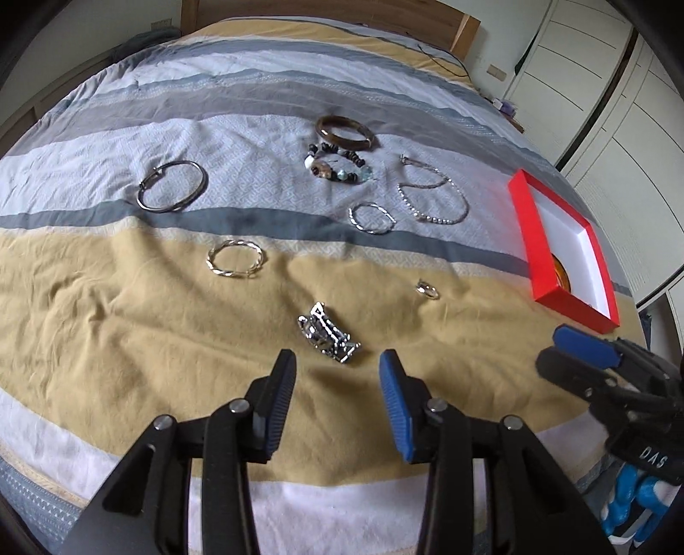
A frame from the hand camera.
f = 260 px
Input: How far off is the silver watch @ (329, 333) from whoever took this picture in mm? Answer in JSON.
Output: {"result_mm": 154}
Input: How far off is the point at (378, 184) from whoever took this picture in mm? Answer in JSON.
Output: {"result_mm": 248}
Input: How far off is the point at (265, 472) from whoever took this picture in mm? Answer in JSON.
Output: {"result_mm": 110}
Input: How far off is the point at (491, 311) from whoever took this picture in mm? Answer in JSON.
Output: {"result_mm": 198}
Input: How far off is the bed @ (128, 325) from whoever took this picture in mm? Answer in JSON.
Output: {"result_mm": 126}
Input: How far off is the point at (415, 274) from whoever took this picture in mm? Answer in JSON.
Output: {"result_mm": 199}
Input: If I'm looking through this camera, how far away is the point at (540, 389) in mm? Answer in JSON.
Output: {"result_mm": 169}
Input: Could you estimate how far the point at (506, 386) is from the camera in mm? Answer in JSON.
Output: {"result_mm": 164}
